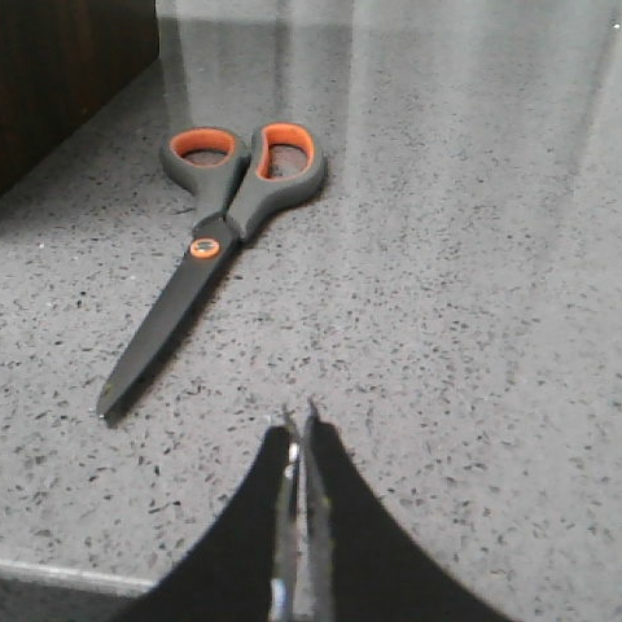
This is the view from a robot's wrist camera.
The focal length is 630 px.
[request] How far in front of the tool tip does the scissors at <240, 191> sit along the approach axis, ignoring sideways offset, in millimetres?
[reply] 168
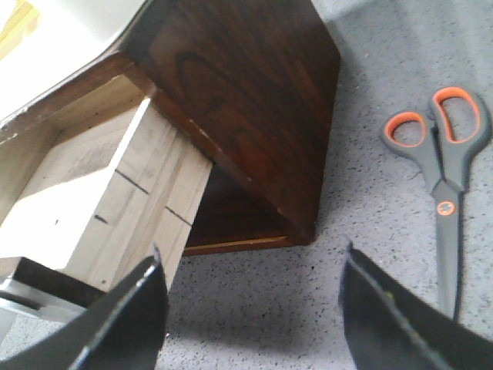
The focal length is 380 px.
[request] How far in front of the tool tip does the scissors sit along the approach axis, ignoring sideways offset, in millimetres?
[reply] 163
